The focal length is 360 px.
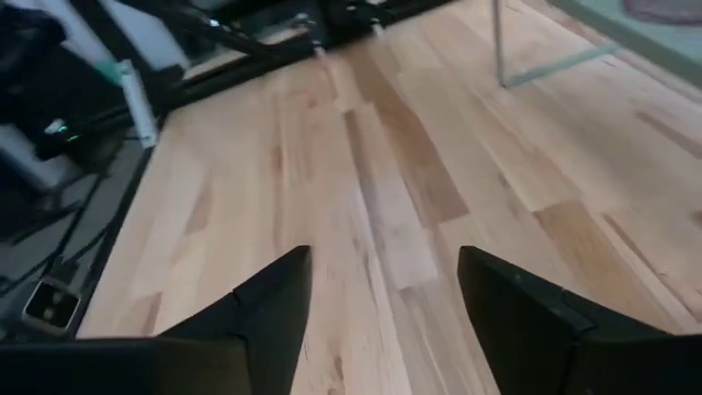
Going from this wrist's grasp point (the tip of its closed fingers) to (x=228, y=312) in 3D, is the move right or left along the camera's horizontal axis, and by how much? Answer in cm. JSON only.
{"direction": "left", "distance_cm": 3.4}

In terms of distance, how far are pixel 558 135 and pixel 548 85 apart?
8.7 cm

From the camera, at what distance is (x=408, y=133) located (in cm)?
41.3

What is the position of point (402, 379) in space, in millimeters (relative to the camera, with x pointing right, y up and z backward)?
(30, -122, -241)

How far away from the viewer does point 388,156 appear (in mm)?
395

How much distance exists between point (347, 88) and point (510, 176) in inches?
11.38

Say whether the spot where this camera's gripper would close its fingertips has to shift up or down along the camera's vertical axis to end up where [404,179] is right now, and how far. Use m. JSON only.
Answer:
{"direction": "up", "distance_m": 0.039}

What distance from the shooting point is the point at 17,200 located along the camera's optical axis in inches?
84.21

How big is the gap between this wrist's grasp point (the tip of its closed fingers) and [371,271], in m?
0.20

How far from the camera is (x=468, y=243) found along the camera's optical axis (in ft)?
0.96

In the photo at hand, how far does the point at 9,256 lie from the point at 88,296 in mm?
2464

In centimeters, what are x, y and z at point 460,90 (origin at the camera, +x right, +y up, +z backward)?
(12.6, 13.5, -43.9)

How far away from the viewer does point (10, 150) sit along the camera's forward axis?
237.3 centimetres

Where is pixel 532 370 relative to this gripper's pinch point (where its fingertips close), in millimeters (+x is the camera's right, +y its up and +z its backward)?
(24, -16, 39)

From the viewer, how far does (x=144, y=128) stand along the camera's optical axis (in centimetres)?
60.2

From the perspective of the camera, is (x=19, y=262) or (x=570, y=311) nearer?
(x=570, y=311)

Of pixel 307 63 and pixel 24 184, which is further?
pixel 24 184

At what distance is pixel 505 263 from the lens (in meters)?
0.09

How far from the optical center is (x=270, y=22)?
33.59 inches

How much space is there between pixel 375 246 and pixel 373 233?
1.5cm

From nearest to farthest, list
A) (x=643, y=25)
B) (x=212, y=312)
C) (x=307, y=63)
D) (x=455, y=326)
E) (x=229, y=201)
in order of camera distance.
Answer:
(x=212, y=312)
(x=643, y=25)
(x=455, y=326)
(x=229, y=201)
(x=307, y=63)

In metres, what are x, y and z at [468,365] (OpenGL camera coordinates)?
(0.074, -0.110, -0.235)

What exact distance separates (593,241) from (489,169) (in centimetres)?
10.9

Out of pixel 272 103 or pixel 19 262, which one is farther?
pixel 19 262

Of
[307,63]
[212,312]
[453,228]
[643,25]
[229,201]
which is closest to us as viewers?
[212,312]

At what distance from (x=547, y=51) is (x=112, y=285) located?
22.93 inches

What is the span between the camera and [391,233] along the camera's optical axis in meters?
0.33
